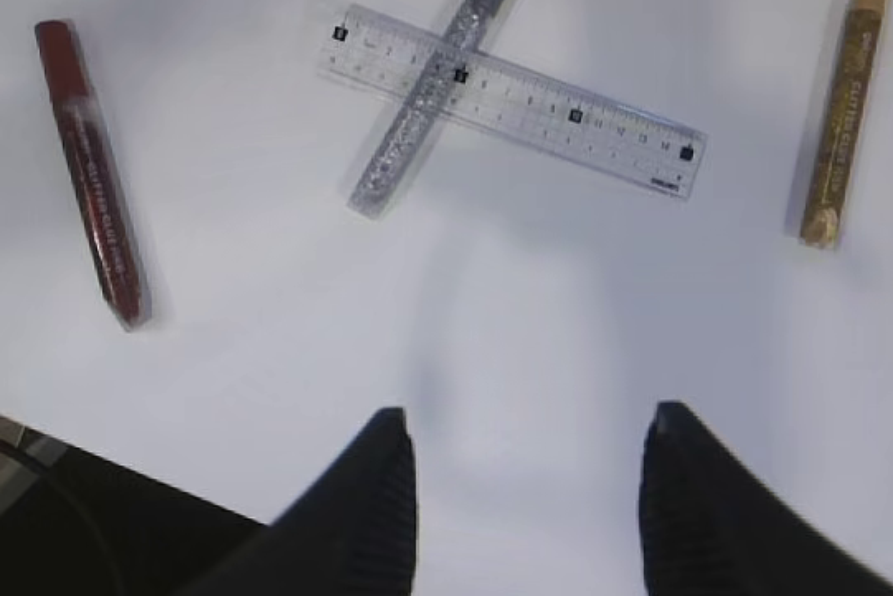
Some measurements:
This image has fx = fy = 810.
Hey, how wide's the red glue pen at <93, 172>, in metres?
I'd put it at 0.018m.

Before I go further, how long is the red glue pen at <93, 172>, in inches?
I make the red glue pen at <93, 172> about 5.1in.

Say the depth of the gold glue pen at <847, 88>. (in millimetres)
Around 334mm.

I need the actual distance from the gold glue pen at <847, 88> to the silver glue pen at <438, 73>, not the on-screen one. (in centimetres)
approx 16.9cm

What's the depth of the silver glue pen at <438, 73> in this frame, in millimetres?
It's about 339mm away.

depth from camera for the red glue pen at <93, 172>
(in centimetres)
Somewhere near 33.1cm.

